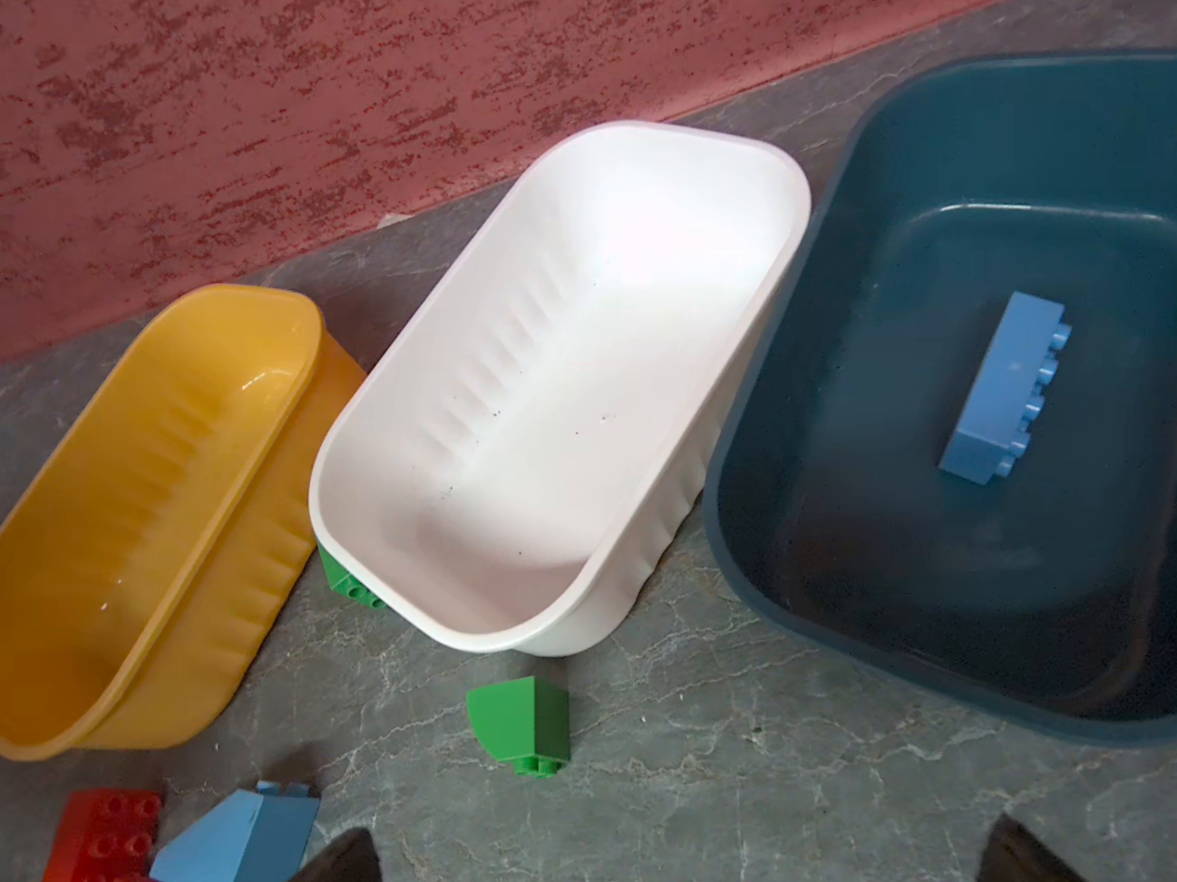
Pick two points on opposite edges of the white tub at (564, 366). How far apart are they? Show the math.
Real span ≈ 24.3 cm
Edges: (415, 627), (716, 132)
Span in pixels = sqrt((716 - 415)^2 + (627 - 132)^2) = 579 px
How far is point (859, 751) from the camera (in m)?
0.228
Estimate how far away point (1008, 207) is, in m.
0.289
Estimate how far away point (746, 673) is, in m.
0.251
